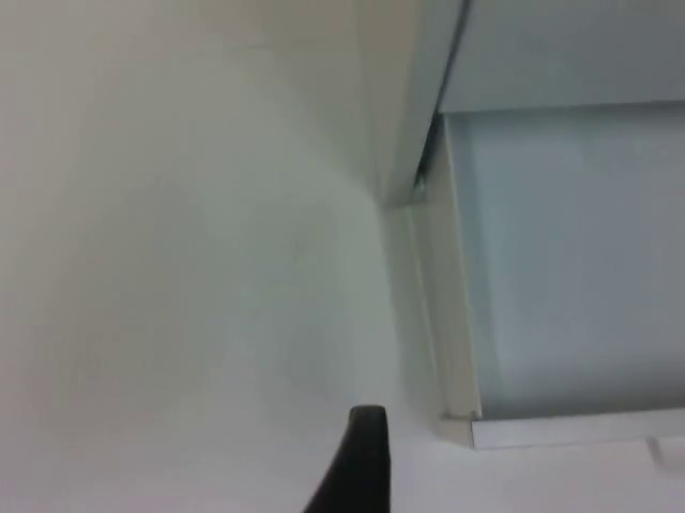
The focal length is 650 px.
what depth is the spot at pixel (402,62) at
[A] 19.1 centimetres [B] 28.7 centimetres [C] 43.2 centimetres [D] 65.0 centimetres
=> B
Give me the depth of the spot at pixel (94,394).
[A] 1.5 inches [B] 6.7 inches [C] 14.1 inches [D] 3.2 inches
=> C
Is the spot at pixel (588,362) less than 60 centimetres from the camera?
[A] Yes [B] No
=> A
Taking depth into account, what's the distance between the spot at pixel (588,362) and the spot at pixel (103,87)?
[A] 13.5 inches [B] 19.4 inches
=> A
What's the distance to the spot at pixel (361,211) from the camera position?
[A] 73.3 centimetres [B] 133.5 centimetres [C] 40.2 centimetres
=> C
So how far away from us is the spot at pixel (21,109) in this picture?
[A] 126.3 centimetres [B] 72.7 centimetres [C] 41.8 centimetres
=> C
